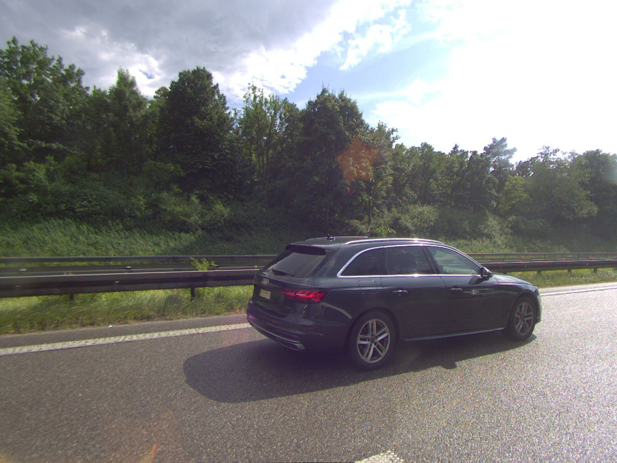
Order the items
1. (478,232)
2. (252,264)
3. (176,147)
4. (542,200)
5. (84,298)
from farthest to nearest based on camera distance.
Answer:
(542,200) > (478,232) > (176,147) > (84,298) > (252,264)

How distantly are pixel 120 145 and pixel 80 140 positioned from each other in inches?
134

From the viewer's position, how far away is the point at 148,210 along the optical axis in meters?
31.5

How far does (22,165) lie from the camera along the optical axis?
29.9 meters

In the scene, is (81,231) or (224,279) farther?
(81,231)

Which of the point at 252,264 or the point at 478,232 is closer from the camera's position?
the point at 252,264

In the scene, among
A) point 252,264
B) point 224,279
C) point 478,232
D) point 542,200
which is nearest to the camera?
point 224,279

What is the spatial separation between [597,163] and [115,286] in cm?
8357

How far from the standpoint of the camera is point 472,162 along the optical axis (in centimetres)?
5428

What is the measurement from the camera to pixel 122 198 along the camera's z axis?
30967 mm

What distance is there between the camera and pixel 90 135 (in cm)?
3884

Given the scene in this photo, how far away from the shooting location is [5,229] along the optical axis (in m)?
13.2

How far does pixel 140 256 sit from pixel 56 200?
9860mm

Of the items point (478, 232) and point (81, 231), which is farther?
point (478, 232)

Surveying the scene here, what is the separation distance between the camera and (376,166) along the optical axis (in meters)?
40.2

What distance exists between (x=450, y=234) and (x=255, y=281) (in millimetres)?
47920

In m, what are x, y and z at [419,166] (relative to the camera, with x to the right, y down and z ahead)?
(17.62, -9.90, 60.16)

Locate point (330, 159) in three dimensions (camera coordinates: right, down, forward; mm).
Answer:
(2067, -6430, 35470)

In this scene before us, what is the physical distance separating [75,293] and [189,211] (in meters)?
27.4

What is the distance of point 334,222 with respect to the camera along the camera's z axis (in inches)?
1629

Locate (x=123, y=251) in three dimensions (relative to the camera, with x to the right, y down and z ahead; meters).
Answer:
(-13.34, 1.38, 27.67)

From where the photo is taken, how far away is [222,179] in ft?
133

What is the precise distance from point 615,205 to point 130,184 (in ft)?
252
